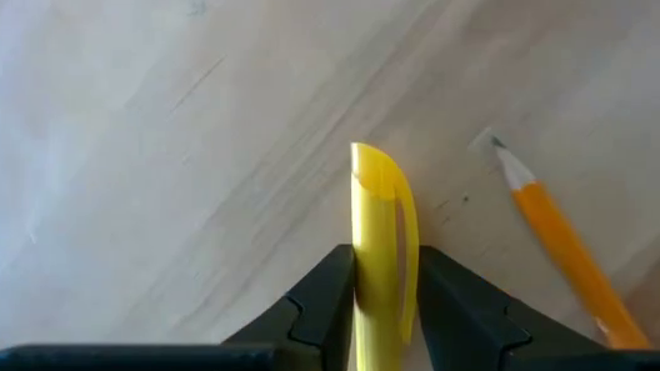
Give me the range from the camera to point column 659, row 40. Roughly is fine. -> 9 cm.
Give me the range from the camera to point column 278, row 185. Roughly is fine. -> 11 cm.
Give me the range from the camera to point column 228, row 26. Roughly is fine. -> 12 cm.
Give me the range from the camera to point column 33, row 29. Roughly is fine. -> 14 cm.
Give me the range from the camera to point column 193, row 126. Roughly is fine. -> 12 cm.
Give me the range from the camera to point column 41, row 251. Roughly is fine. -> 14 cm.
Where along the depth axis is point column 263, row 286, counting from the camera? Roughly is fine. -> 12 cm.
